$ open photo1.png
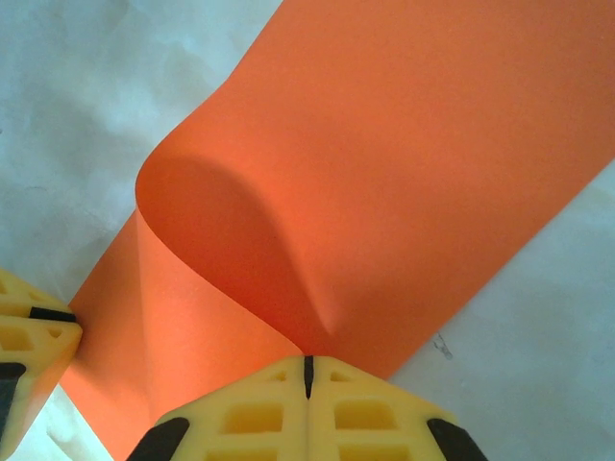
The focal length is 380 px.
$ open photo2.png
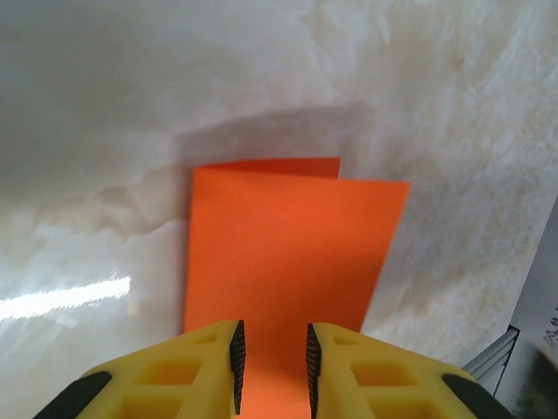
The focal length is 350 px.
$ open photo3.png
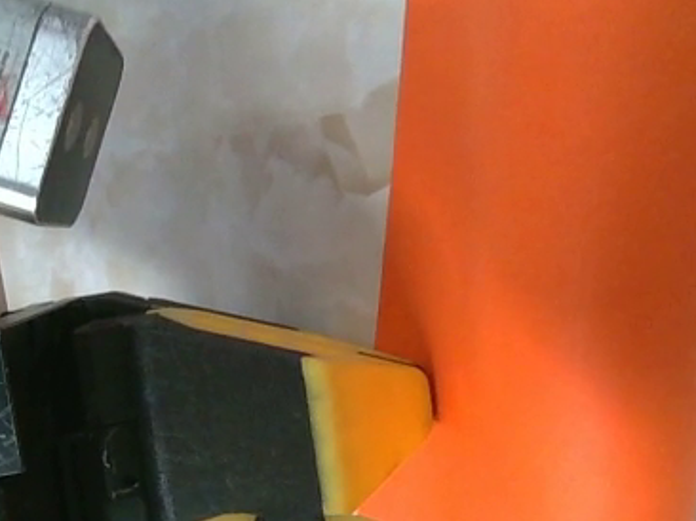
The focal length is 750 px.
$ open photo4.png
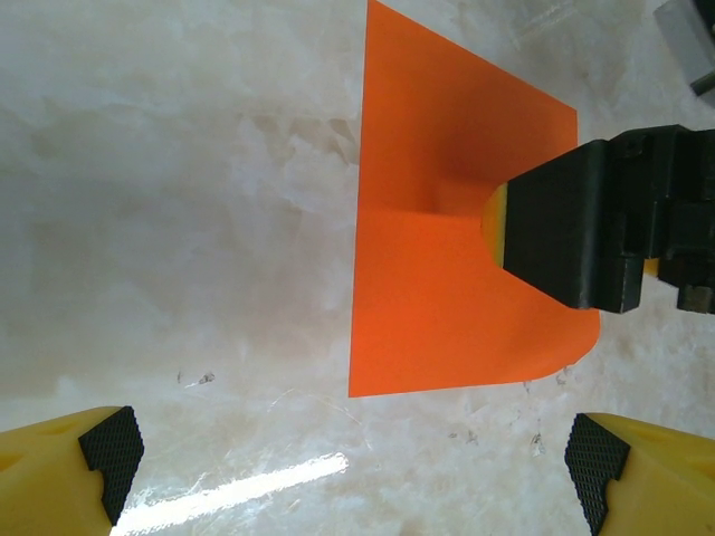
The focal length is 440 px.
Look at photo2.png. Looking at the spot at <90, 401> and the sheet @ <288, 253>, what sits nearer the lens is the spot at <90, 401>.
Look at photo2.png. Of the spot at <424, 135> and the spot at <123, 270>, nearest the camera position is the spot at <123, 270>.
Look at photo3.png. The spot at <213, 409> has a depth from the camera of 5.7 inches.
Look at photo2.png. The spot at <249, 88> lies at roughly 5.6 inches from the camera.
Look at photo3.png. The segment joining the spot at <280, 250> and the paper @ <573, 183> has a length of 3.8 inches.
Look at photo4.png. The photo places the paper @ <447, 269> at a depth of 9.2 inches.
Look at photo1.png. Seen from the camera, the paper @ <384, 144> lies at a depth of 4.0 inches.
